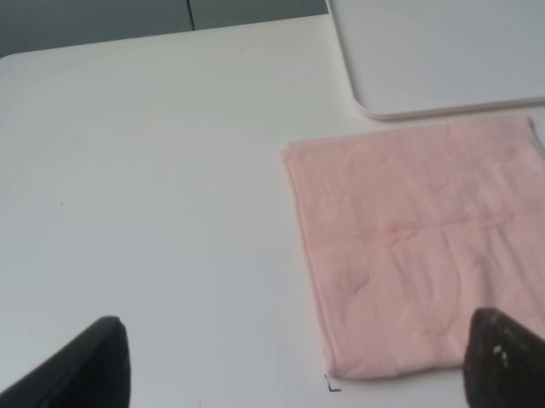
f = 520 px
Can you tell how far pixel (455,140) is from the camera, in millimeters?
512
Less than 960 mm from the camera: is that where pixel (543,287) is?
Yes
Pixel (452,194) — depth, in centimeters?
47
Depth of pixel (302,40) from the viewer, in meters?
0.62
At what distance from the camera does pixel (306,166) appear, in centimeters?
50
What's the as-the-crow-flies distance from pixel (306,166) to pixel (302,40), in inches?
8
